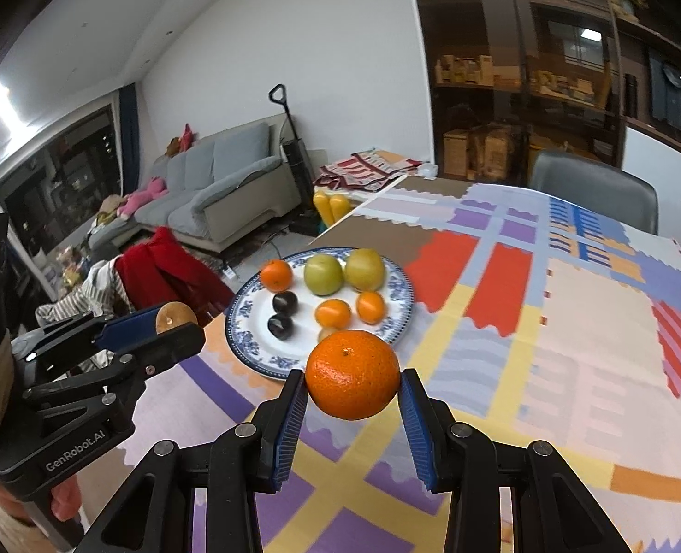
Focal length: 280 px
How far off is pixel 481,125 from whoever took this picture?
105.2 centimetres.
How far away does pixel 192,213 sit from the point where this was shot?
156.5 centimetres.
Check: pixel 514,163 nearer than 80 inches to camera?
Yes.
